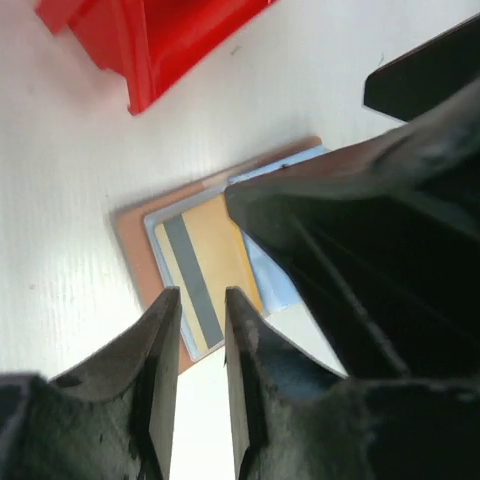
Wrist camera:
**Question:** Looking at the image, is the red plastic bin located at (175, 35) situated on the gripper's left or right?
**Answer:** left

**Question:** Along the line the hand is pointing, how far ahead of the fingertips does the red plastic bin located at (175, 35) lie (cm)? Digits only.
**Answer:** 11.4

